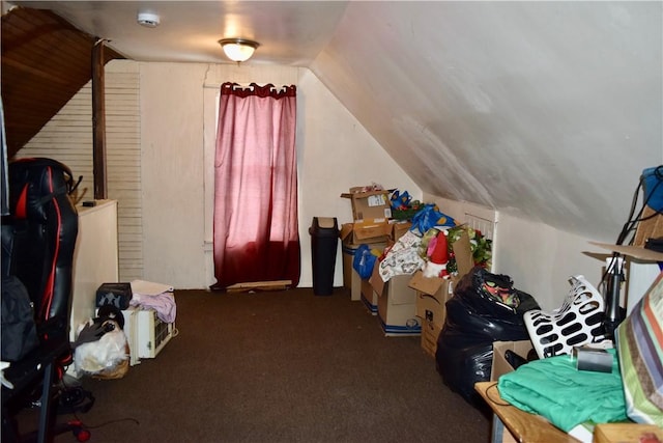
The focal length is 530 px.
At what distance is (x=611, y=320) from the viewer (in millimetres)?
2012

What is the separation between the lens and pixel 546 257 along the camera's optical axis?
2.95m

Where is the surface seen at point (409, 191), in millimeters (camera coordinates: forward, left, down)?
(5402, -804, -309)

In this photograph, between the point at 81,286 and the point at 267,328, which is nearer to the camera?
the point at 81,286

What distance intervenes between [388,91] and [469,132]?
796mm

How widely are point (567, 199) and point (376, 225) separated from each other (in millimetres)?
2429

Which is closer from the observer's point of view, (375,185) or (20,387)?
(20,387)

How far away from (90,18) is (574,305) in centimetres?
334

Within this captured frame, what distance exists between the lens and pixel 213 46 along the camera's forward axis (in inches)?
167

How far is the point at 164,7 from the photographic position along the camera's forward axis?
3.15 m

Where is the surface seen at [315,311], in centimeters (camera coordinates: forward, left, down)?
(458, 14, 79)

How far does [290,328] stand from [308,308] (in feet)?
1.81

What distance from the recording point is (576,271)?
8.74ft

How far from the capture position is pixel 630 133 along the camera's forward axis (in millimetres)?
1730

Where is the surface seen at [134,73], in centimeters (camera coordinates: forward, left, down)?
(501, 188, -141)

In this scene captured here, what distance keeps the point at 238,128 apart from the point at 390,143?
4.79 feet

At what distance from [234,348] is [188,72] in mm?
2782

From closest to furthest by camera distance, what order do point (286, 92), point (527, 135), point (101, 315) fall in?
point (527, 135)
point (101, 315)
point (286, 92)

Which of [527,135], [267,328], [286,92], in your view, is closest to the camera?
[527,135]

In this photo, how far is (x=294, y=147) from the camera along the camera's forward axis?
5172mm

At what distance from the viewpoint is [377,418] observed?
2756 mm

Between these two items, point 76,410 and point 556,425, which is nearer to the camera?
point 556,425

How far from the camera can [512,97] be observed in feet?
7.04
